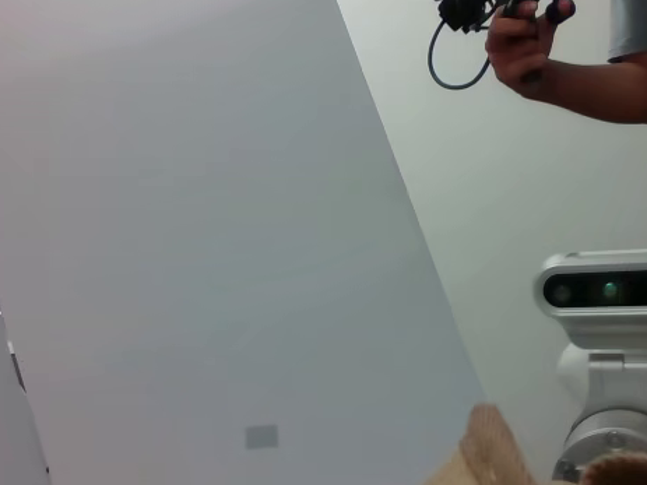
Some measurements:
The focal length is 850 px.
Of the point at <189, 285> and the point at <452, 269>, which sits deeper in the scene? The point at <452, 269>.
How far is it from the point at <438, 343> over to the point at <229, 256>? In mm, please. About 212 mm.
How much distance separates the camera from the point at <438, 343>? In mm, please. About 794 mm.
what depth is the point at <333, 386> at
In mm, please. About 799 mm.
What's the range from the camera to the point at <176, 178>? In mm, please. About 818 mm.
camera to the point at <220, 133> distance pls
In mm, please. About 816 mm.
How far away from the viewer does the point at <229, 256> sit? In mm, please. About 811 mm.
